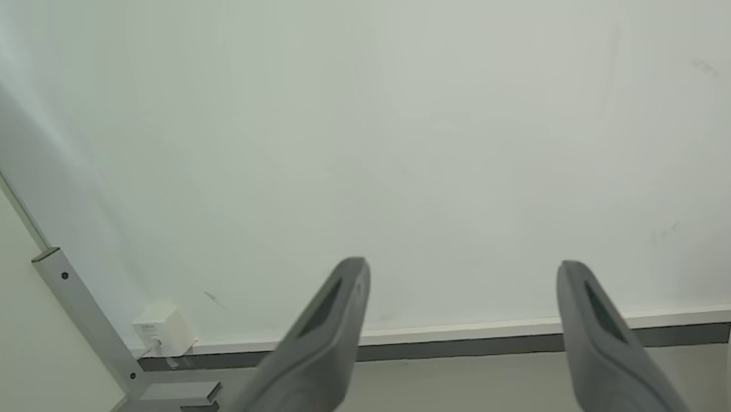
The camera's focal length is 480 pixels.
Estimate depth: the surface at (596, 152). 60.7cm.
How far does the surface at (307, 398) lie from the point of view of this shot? 7.9cm.
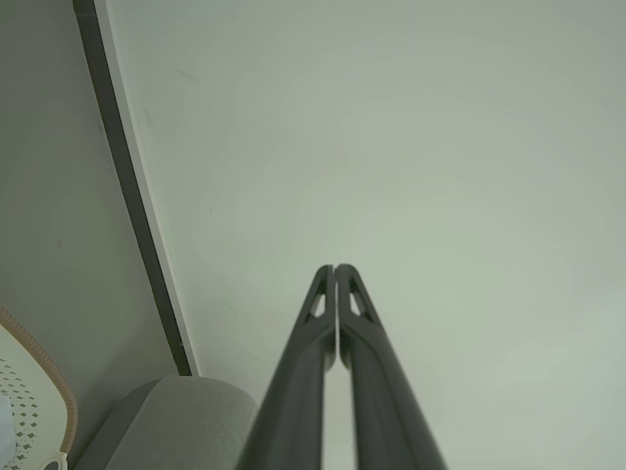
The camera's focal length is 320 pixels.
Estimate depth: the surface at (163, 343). 90.4cm.
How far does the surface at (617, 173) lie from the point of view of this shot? 62.1cm.
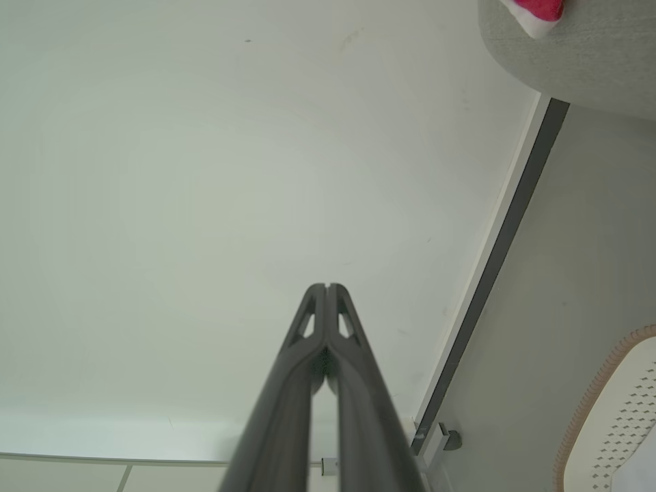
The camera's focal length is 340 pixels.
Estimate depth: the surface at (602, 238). 53.4cm.
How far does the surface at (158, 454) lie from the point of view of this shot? 91.2cm.
